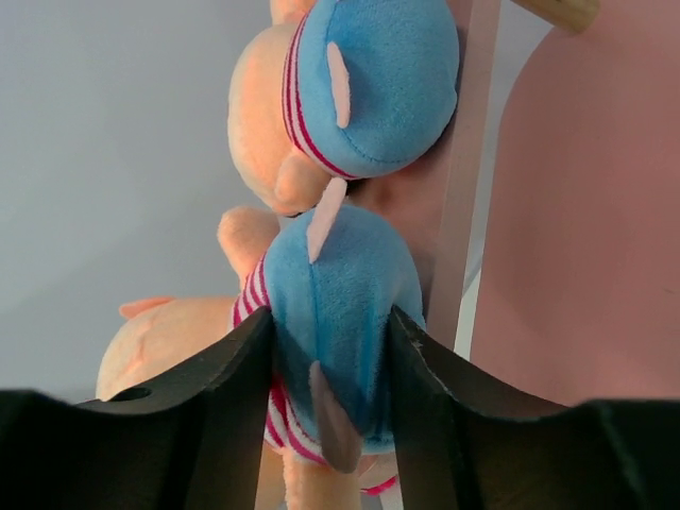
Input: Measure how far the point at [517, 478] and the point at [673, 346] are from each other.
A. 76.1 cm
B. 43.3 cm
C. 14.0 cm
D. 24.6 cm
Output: D
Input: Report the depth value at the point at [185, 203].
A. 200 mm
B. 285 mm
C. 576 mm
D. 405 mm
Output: C
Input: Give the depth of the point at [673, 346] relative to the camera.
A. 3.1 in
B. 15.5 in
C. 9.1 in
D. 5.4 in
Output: C
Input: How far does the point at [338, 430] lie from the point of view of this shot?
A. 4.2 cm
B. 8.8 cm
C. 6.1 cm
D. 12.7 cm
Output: D
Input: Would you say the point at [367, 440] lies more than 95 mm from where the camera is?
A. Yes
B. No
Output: A
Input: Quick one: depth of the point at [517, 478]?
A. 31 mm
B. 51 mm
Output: B
